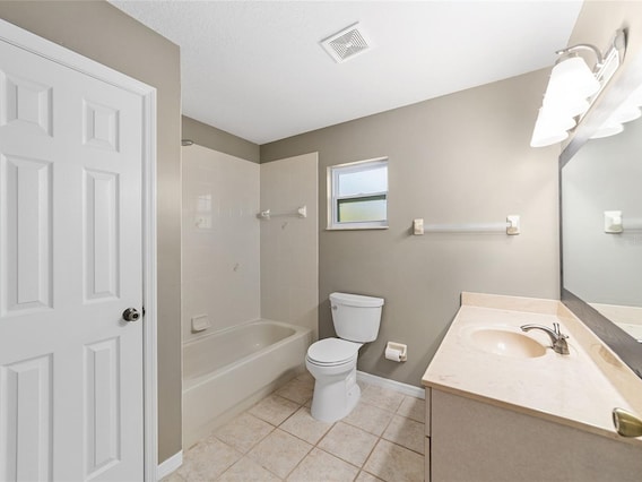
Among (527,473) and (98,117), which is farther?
(98,117)

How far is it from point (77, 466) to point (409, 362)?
205 centimetres

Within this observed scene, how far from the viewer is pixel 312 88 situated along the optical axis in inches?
76.0

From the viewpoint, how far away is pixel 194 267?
240cm

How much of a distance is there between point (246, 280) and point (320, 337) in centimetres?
98

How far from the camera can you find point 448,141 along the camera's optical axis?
6.70 feet

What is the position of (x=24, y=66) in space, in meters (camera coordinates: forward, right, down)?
(0.95, -1.11, -0.65)

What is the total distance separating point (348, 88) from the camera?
194 centimetres

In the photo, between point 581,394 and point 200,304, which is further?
point 200,304

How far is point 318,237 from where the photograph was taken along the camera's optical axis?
2.62 m

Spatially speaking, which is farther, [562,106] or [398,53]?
[398,53]

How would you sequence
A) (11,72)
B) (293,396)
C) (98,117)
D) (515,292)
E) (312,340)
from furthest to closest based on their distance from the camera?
(312,340) → (293,396) → (515,292) → (98,117) → (11,72)

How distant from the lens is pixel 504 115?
186 cm

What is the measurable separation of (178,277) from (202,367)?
130 cm

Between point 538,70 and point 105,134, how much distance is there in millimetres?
2462

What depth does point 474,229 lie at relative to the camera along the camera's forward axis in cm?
194

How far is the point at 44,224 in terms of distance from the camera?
3.30 feet

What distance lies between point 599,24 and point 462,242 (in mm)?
1217

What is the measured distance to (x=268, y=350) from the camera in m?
2.15

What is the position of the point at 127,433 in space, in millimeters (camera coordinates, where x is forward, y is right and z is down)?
(1223, -913, 904)

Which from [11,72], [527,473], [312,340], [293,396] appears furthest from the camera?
[312,340]

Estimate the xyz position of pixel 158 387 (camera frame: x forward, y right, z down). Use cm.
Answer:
(136, -85, 76)

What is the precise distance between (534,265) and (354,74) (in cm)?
166
